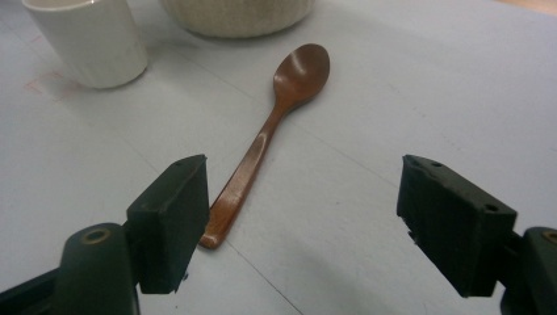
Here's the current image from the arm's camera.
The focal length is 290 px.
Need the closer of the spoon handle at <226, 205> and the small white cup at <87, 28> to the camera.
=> spoon handle
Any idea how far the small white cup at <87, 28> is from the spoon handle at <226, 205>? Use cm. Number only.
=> 16
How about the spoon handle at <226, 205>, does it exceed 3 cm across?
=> nope
